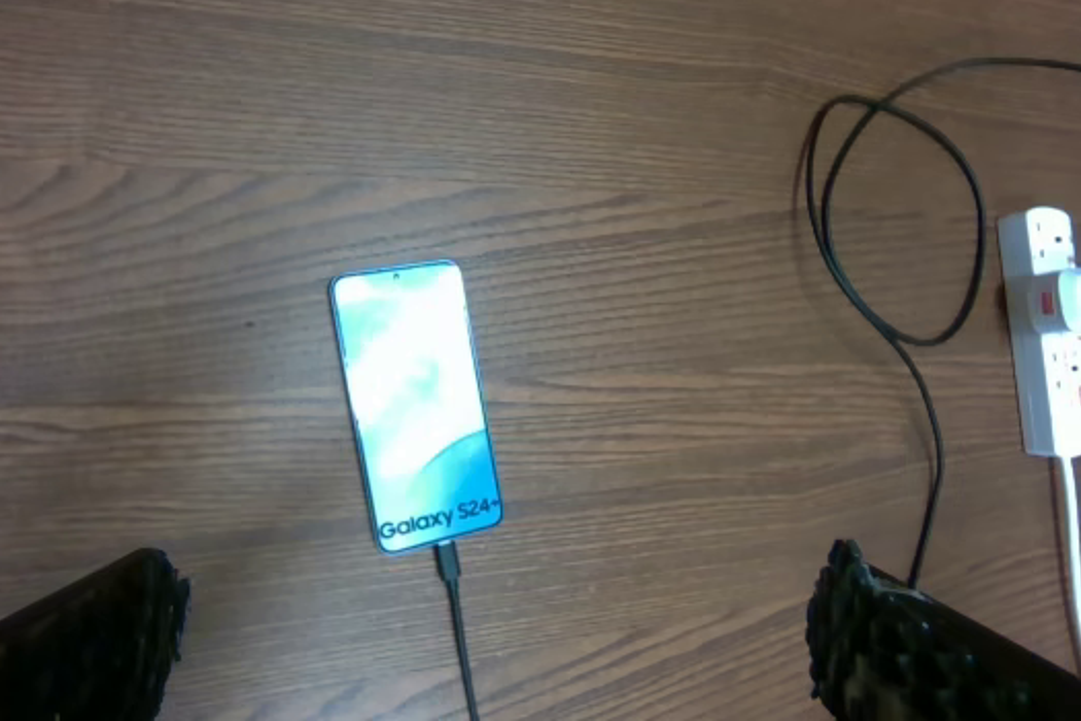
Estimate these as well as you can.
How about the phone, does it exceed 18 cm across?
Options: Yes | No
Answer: No
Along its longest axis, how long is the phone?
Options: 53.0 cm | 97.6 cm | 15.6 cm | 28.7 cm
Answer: 15.6 cm
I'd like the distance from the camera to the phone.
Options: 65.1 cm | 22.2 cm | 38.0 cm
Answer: 38.0 cm
